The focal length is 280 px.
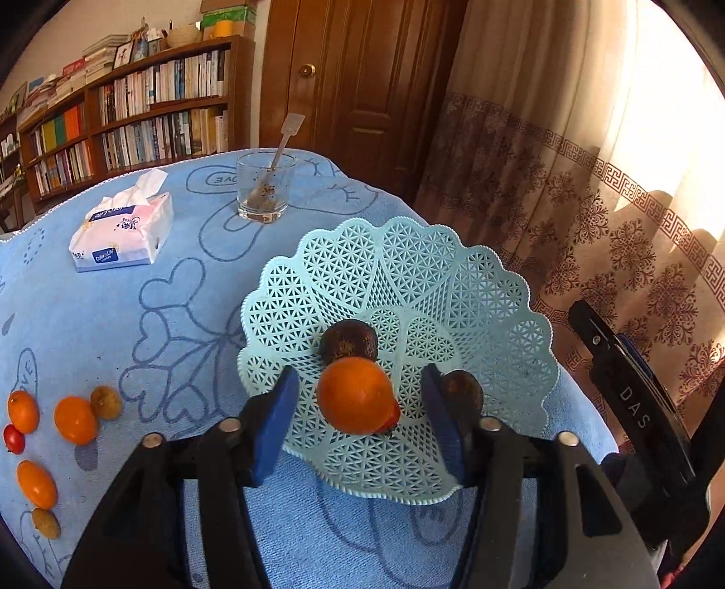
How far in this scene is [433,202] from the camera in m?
1.066

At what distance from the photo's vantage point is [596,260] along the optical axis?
0.483 metres

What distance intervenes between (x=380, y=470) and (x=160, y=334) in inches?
7.80

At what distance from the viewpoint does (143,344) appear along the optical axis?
17.9 centimetres

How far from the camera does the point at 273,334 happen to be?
7.20 inches

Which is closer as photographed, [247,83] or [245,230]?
[245,230]

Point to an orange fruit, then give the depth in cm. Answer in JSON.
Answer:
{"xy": [355, 394], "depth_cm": 14.1}

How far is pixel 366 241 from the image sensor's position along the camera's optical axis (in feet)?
0.782

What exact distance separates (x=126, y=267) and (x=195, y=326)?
0.434 feet

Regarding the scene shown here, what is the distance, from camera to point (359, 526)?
0.127 meters

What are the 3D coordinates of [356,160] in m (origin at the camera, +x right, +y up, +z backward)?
(-0.018, 0.673, -1.237)

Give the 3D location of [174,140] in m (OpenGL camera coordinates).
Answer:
(-0.817, 0.696, -0.875)

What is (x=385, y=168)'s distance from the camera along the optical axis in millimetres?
1277

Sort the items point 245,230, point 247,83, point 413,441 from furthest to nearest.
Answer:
point 247,83 → point 245,230 → point 413,441

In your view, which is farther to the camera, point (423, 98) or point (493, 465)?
point (423, 98)

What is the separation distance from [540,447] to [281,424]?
8.4 cm

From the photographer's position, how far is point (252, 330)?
0.165 metres

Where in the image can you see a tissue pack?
[122, 231]

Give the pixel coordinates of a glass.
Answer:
(265,188)

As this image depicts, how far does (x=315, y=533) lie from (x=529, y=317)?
21.4 centimetres

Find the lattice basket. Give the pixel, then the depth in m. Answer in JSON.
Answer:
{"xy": [476, 290], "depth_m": 0.228}
